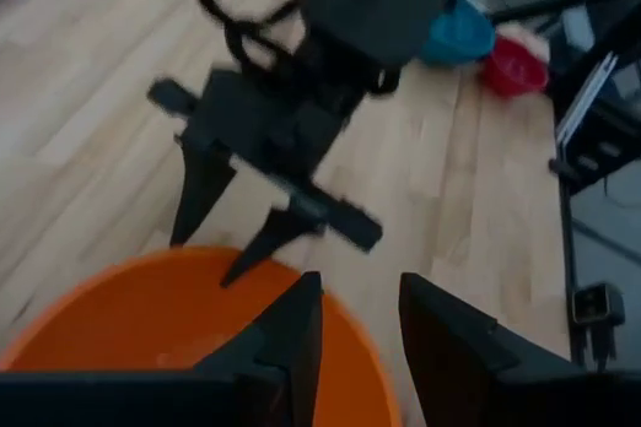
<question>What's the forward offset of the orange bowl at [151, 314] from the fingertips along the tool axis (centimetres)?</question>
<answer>13.6 centimeters</answer>
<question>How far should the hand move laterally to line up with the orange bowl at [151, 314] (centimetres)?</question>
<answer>13.4 centimeters to the left</answer>
